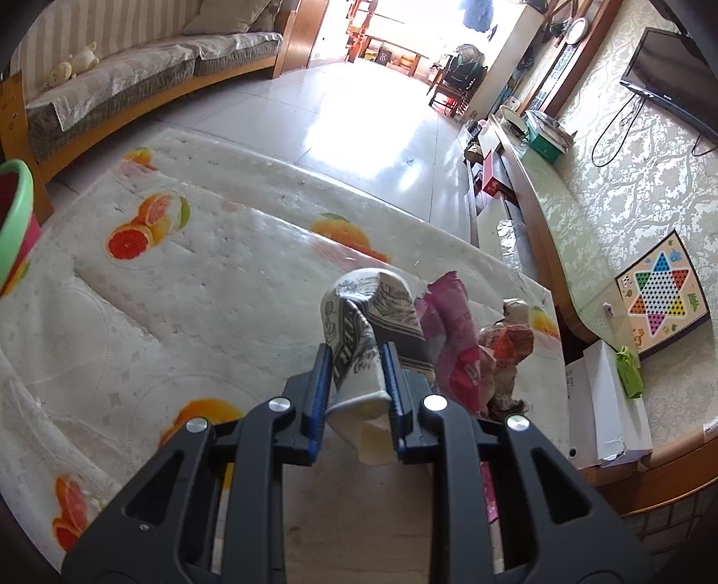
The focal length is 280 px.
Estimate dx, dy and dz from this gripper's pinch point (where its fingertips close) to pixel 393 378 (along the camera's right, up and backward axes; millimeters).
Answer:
(11, 4, 42)

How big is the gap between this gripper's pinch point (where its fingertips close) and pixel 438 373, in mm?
45

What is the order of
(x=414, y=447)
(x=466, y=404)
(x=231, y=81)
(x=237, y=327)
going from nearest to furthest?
(x=414, y=447) → (x=466, y=404) → (x=237, y=327) → (x=231, y=81)

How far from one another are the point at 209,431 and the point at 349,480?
0.100 metres

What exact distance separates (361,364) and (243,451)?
0.053 metres

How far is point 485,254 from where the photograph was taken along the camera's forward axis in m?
0.277

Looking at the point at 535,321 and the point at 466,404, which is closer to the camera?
the point at 466,404

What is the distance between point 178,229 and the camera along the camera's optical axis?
17.3 centimetres

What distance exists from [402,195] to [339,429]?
111.7 centimetres

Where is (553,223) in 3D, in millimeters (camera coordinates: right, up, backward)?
(503, 147, -567)

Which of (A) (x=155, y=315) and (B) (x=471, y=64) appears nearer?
(A) (x=155, y=315)

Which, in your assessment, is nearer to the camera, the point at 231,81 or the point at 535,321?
the point at 535,321

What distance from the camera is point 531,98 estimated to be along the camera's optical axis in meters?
1.405

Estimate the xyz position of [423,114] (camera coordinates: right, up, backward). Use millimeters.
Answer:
(578, 1453, -2038)

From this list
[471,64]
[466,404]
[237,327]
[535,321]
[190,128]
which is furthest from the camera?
[471,64]

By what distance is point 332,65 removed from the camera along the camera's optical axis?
231.9cm

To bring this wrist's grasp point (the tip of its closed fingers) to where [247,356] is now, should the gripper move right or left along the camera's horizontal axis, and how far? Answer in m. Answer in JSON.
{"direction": "left", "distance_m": 0.063}

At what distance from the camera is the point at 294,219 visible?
216 millimetres

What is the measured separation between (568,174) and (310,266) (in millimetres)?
1444

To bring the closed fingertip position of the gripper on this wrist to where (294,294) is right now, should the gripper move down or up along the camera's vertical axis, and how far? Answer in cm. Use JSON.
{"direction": "up", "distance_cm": 2.8}

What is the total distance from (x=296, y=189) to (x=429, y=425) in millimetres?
224

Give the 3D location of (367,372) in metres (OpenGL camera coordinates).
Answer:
(0.004, -0.031, -0.091)

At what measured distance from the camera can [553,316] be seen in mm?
265

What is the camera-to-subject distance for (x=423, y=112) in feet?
6.792

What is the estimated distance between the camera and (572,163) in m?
0.976

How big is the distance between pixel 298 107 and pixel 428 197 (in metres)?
0.924

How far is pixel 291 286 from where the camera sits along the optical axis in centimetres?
18.0
